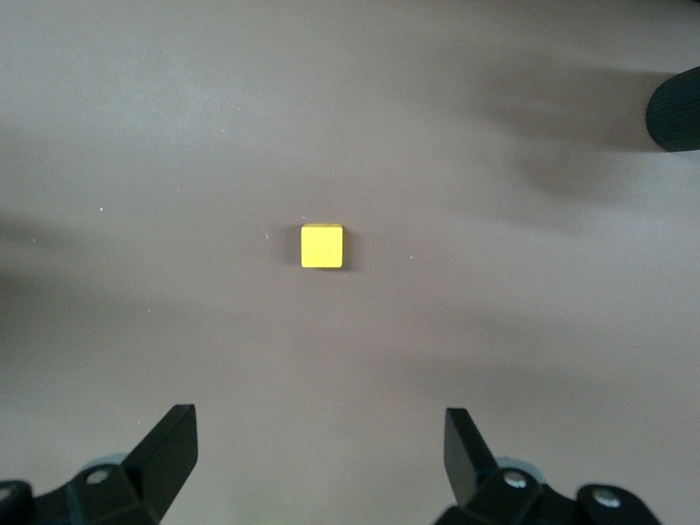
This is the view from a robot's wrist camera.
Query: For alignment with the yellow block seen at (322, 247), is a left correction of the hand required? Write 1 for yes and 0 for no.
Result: 1
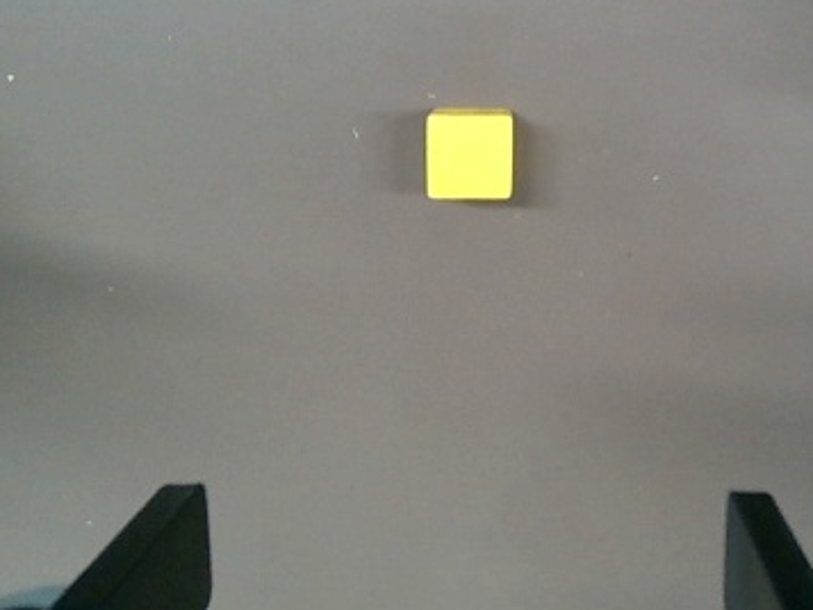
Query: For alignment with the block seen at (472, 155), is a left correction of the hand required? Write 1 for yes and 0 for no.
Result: 1
